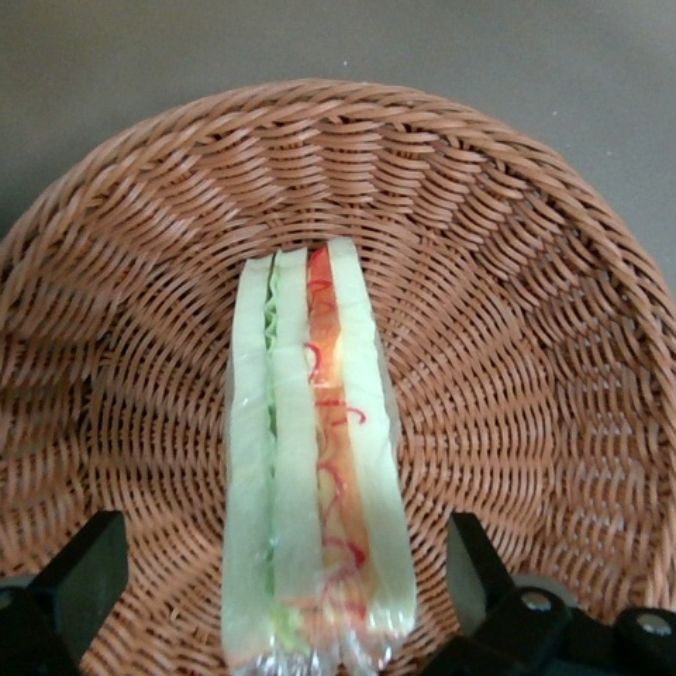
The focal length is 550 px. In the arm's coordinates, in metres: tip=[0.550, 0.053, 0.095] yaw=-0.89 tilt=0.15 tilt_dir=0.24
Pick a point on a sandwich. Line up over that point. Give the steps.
Sandwich: at (318, 465)
Going straight down, the gripper lands at: (291, 520)
Offset right in the picture ≈ 0.008 m
Offset up in the picture ≈ 0.018 m
Picture right, in the arm's axes = (cos(yaw), sin(yaw)) = (cos(-0.89), sin(-0.89)) = (0.629, -0.777)
Picture up, in the arm's axes = (-sin(yaw), cos(yaw)) = (0.777, 0.629)
Move = offset right × picture right + offset up × picture up = 0.008 × (0.629, -0.777) + 0.018 × (0.777, 0.629) = (0.019, 0.005) m
New position = tip + move = (0.550, 0.053) + (0.019, 0.005) = (0.569, 0.058) m
Length of the move = √(0.019² + 0.005²) = 0.01965 m
Lined up before moving (within 0.02 m)? 0.01965 < 0.02, so yes
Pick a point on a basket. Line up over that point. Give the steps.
Basket: at (131, 366)
Going straight down, the gripper lands at: (291, 520)
Offset right in the picture ≈ -0.069 m
Offset up in the picture ≈ 0.042 m
Picture right, in the arm's axes = (cos(yaw), sin(yaw)) = (cos(-0.89), sin(-0.89)) = (0.629, -0.777)
Picture up, in the arm's axes = (-sin(yaw), cos(yaw)) = (0.777, 0.629)
Move = offset right × picture right + offset up × picture up = -0.069 × (0.629, -0.777) + 0.042 × (0.777, 0.629) = (-0.011, 0.080) m
New position = tip + move = (0.550, 0.053) + (-0.011, 0.080) = (0.539, 0.133) m
Length of the move = √((-0.011)² + 0.080²) = 0.081 m
Lined up before moving (within 0.02 m)? 0.081 ≥ 0.02, so no
